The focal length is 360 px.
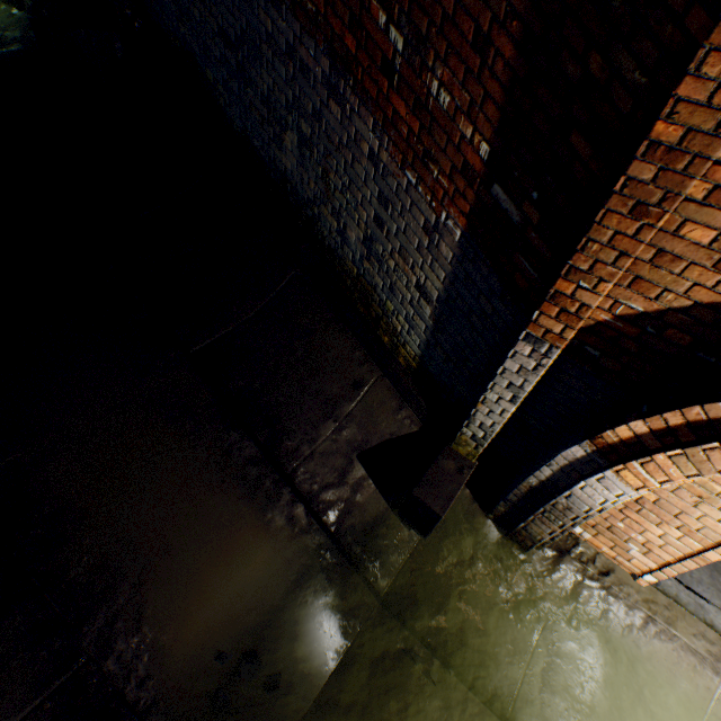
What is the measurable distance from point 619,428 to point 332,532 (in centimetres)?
242

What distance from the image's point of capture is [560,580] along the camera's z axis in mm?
3363

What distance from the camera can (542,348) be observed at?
97.6 inches

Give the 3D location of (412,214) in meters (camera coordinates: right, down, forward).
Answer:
(0.41, -1.15, 2.83)

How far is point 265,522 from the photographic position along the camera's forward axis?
10.3 ft

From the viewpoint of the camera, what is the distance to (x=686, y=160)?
150 cm

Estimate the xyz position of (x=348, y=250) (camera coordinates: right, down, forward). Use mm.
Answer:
(-113, -1051, 3449)

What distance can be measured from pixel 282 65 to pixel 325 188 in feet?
3.11

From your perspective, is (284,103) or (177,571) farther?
(284,103)

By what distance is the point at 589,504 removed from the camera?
2721 millimetres

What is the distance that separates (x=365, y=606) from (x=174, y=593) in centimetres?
164

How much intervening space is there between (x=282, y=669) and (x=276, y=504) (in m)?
1.20

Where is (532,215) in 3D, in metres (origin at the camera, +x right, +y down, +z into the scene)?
(1.09, -0.92, 2.28)

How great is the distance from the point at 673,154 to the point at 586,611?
3.65 metres

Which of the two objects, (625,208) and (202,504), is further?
(202,504)

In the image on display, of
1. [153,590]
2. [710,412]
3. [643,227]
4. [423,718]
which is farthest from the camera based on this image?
[423,718]

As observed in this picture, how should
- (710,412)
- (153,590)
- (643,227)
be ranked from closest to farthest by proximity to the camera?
(643,227) < (710,412) < (153,590)

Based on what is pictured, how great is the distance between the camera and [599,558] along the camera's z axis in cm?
349

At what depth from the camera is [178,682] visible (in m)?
2.47

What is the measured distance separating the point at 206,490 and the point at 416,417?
212 cm

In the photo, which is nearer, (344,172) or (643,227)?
(643,227)

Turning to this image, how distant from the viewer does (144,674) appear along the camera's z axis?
2406mm

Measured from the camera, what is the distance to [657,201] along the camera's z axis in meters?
1.66
